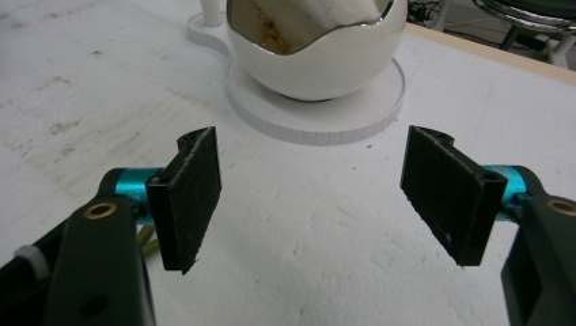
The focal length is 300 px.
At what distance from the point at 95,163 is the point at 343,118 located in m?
0.192

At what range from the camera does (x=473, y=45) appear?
348 millimetres

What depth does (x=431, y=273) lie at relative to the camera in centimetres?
17.3

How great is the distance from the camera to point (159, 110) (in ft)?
0.846

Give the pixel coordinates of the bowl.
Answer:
[319, 55]

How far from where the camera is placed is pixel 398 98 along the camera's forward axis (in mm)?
259

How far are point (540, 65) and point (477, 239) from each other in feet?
1.189

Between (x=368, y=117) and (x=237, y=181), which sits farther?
(x=368, y=117)

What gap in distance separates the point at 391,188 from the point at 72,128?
258 millimetres

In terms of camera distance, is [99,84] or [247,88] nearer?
[247,88]

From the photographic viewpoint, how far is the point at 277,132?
0.775ft

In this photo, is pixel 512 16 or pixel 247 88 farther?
pixel 512 16

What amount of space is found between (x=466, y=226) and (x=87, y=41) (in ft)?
1.319

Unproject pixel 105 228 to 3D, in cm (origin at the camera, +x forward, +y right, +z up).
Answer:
(6.3, -3.9, -1.4)

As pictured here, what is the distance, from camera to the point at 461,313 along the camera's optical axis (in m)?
0.160

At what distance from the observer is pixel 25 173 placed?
212 mm

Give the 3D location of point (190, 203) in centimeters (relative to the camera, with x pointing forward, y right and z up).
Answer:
(8.4, -2.8, -1.2)

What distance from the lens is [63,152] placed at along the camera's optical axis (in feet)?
0.737
